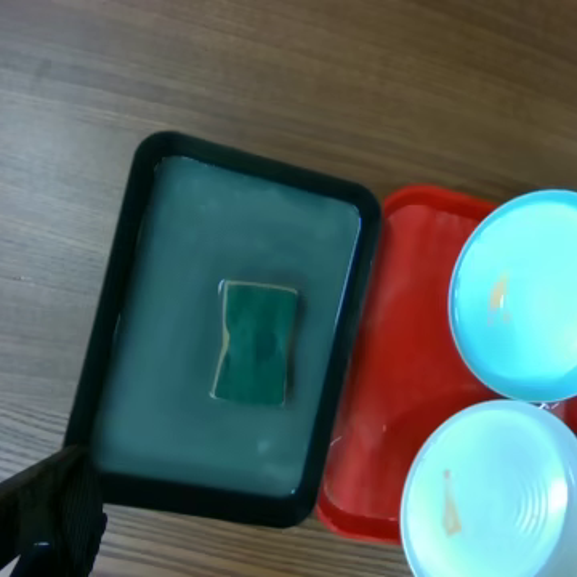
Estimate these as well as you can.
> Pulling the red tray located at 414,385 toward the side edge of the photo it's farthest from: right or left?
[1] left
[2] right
[1] left
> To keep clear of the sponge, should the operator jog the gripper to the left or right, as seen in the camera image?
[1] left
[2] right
[2] right
